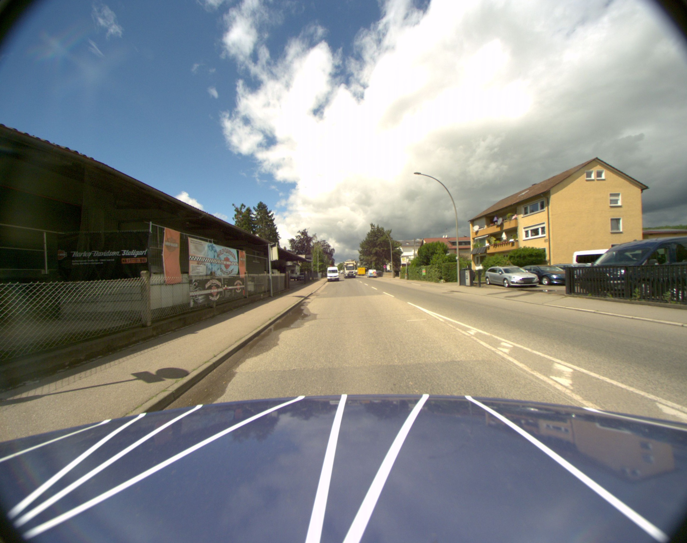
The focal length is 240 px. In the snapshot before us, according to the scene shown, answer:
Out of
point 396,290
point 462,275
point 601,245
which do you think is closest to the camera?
point 396,290

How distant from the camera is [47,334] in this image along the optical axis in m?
5.95

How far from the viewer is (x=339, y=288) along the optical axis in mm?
25065

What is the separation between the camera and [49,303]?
664cm

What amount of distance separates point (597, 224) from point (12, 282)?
3990 cm

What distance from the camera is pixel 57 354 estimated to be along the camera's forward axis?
4.47 meters

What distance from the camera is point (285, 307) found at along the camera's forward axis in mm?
11399

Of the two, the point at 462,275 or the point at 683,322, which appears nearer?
the point at 683,322

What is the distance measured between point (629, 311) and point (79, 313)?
1718cm

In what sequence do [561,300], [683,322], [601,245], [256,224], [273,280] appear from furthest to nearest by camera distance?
[256,224] > [601,245] > [273,280] > [561,300] > [683,322]

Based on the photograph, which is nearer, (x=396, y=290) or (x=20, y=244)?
(x=20, y=244)

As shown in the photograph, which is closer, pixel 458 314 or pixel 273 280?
pixel 458 314

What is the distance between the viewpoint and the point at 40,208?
8.11 metres

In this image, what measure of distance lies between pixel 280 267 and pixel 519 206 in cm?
3422

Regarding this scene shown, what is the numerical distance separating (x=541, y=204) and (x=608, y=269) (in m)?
21.9

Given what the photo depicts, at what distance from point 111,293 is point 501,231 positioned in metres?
39.6

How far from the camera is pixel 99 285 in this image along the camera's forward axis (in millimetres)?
6763

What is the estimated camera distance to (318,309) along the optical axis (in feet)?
36.6

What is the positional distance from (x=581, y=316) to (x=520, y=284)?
886 centimetres

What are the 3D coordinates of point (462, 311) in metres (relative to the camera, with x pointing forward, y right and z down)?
(9.42, 4.60, 1.44)

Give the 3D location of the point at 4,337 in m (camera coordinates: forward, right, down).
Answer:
(5.68, -8.01, 1.48)

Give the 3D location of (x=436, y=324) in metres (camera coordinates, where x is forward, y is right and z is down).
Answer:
(7.13, 2.72, 1.48)

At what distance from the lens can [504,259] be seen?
98.3 ft
